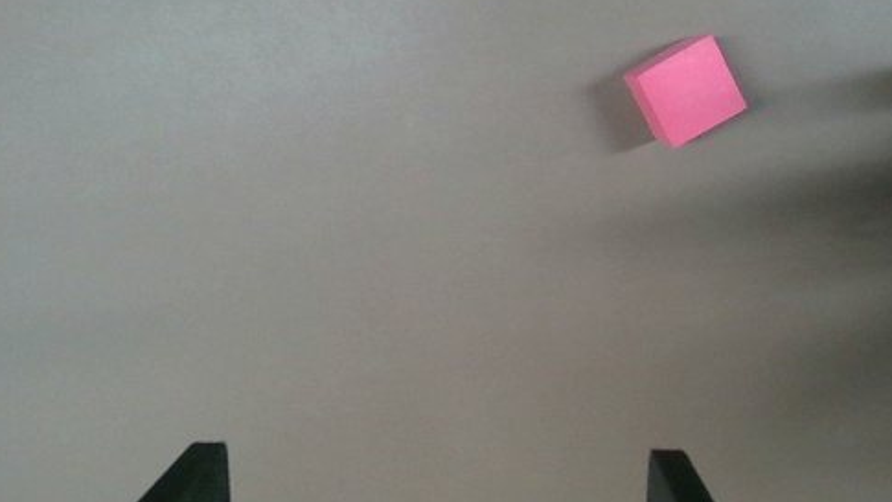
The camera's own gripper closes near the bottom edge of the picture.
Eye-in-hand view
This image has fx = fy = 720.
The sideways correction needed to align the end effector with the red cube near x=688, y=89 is 6.1 inches to the right.
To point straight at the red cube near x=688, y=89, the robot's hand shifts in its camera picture up.
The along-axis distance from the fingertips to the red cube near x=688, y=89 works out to 13.9 inches.
